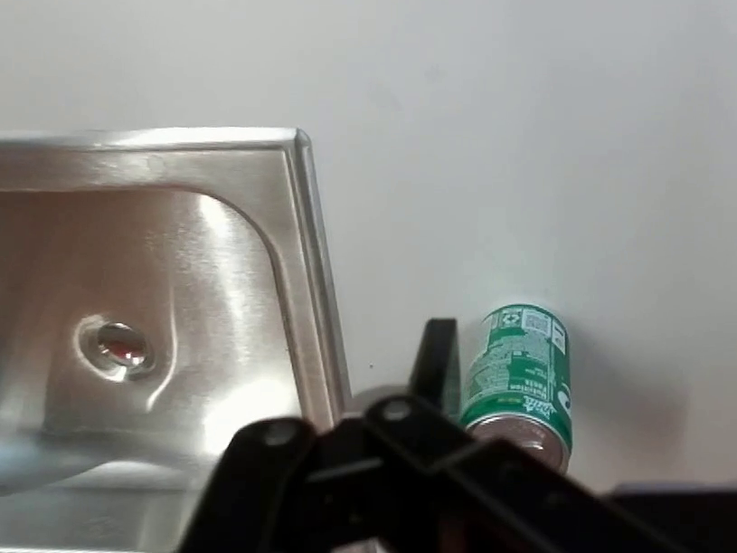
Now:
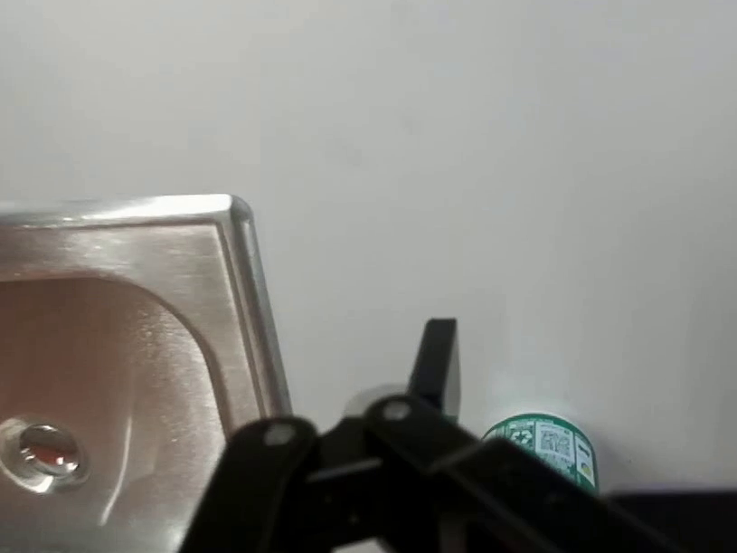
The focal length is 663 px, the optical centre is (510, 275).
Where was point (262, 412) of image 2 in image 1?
[312, 299]
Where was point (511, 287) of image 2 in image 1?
[507, 204]
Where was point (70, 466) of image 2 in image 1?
[137, 360]
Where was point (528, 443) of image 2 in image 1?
[516, 322]
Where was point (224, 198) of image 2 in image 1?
[291, 130]
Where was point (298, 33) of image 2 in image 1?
[350, 3]
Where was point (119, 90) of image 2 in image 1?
[212, 43]
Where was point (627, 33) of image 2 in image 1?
[598, 9]
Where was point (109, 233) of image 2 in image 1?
[200, 154]
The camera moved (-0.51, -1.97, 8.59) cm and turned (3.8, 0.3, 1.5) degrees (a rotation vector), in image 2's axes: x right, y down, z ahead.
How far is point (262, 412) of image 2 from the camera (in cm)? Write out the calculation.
Same point in image 1: (312, 299)
Lens distortion: small
Corrected for the turn = (312, 299) rotated by (-3.8, -0.3, -1.5) degrees = (309, 349)
Parallax in y = 349 - 412 = -63 px
Pixels from centre = 349 - 275 = 74 px
Depth = (focal length * move down - pixels from centre * move ahead) / parallax = (663 * (-1.97) - 74 * 8.59) / (-63) = (-1306.11 - 635.66) / (-63) = -1941.77 / (-63) = 30.8 cm
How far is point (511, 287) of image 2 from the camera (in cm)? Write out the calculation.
Same point in image 1: (507, 204)
Lens distortion: small
Corrected for the turn = (507, 204) rotated by (-3.8, -0.3, -1.5) degrees = (502, 248)
Parallax in y = 248 - 287 = -39 px
Pixels from centre = 248 - 275 = -27 px
Depth = (focal length * move down - pixels from centre * move ahead) / parallax = (663 * (-1.97) - (-27) * 8.59) / (-39) = (-1306.11 - (-231.93)) / (-39) = -1074.18 / (-39) = 27.5 cm
